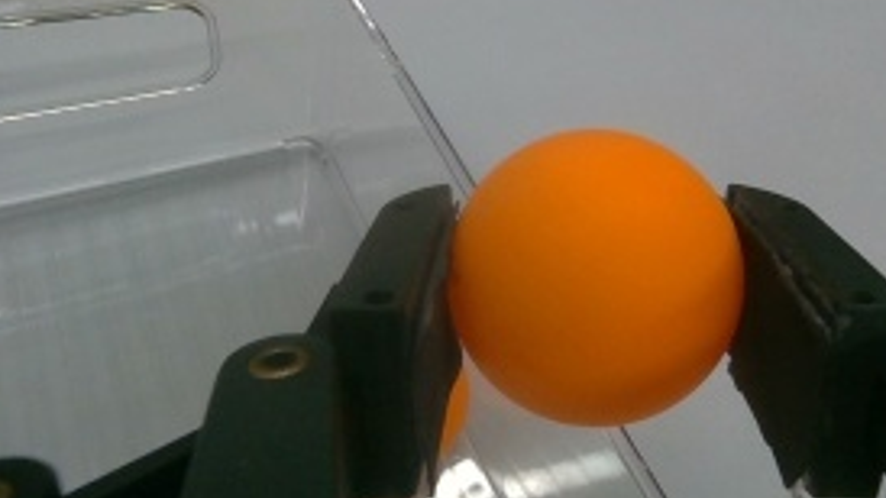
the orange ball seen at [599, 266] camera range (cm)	7.4
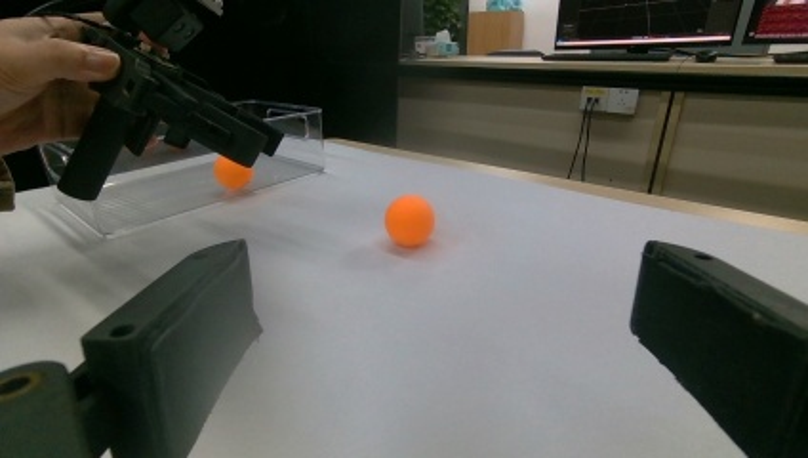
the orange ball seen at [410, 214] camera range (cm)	31.3
